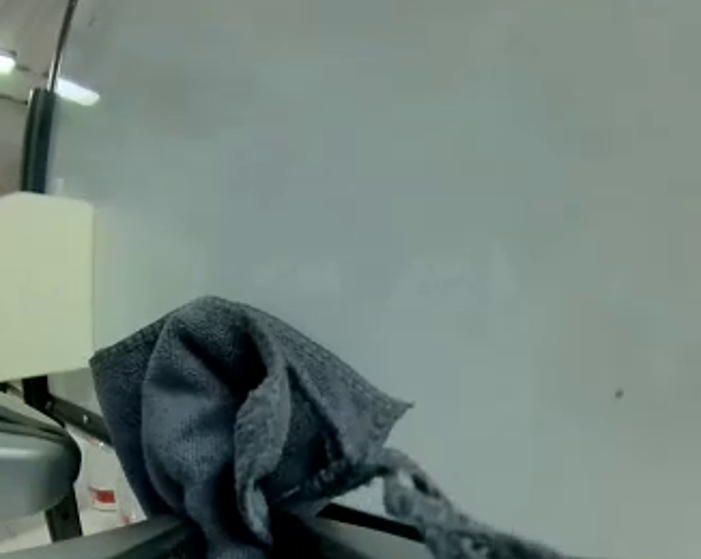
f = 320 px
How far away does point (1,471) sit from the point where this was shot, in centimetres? about 4.5 cm
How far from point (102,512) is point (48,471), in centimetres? about 125.4 cm
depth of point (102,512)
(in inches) about 28.4 in
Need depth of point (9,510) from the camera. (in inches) about 1.7 in
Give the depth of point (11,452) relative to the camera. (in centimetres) about 4.9 cm
